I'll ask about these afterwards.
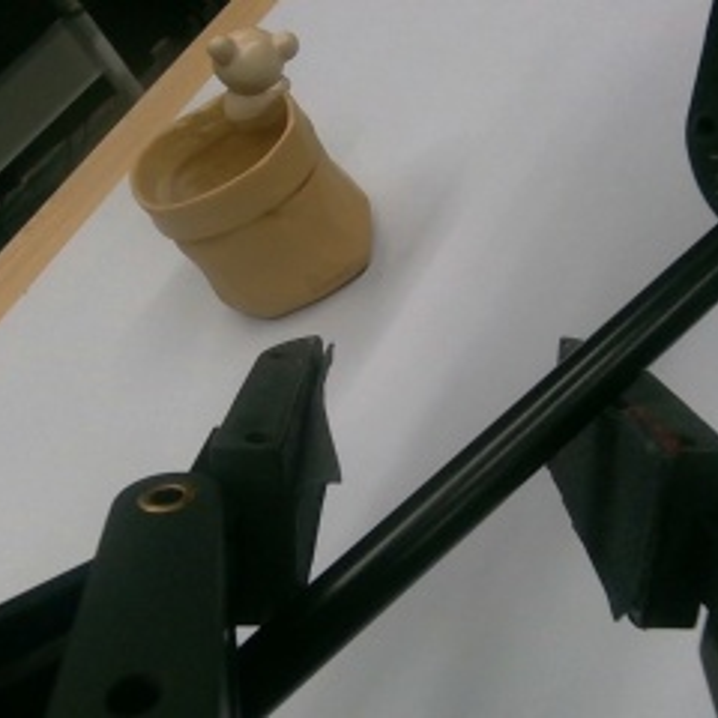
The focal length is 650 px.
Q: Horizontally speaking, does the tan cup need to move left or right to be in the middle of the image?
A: right
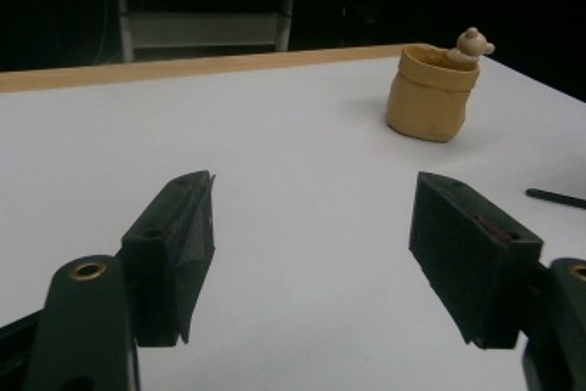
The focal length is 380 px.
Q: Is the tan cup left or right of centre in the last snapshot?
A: right
